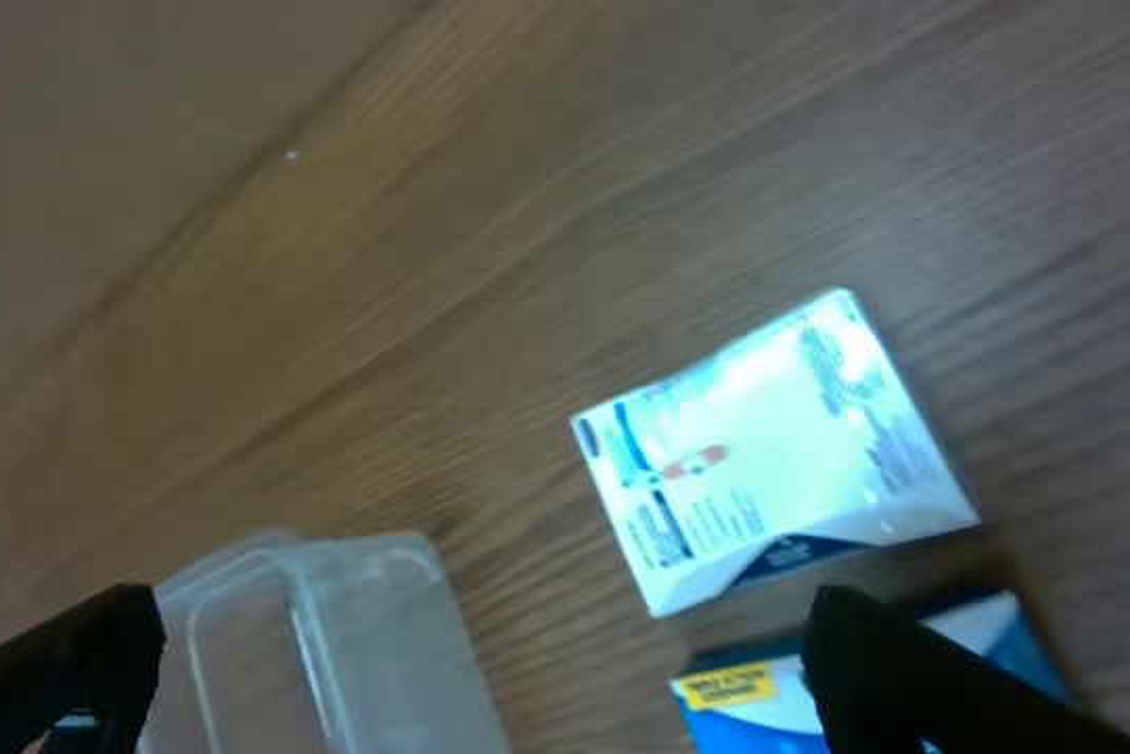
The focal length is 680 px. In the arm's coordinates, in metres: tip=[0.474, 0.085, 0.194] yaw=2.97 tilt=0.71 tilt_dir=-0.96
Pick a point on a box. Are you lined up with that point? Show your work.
Box: at (764, 459)
Where the gripper would land if lowered vertically: (720, 498)
Gap right in the picture: about 0.015 m
Gap up in the picture: about 0.014 m
Picture right, in the arm's axes = (cos(yaw), sin(yaw)) = (cos(2.97), sin(2.97)) = (-0.985, 0.171)
Picture up, in the arm's axes = (-sin(yaw), cos(yaw)) = (-0.171, -0.985)
Move = gap right * picture right + gap up * picture up = 0.015 * (-0.985, 0.171) + 0.014 * (-0.171, -0.985) = (-0.017, -0.011) m
Goal = tip + move = (0.474, 0.085) + (-0.017, -0.011) = (0.457, 0.074) m
Length of the move = sqrt((-0.017)^2 + (-0.011)^2) = 0.02025 m
Lined up (within 0.02 m)? 0.02025 >= 0.02, so no
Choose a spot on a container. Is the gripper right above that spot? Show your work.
Container: at (254, 679)
Where the gripper would land if lowered vertically: (720, 498)
Gap right in the picture: about -0.279 m
Gap up in the picture: about -0.134 m
Picture right, in the arm's axes = (cos(yaw), sin(yaw)) = (cos(2.97), sin(2.97)) = (-0.985, 0.171)
Picture up, in the arm's axes = (-sin(yaw), cos(yaw)) = (-0.171, -0.985)
Move = gap right * picture right + gap up * picture up = -0.279 * (-0.985, 0.171) + (-0.134) * (-0.171, -0.985) = (0.298, 0.084) m
Goal = tip + move = (0.474, 0.085) + (0.298, 0.084) = (0.772, 0.169) m
Length of the move = sqrt(0.298^2 + 0.084^2) = 0.310 m
Lined up (within 0.02 m)? 0.310 >= 0.02, so no
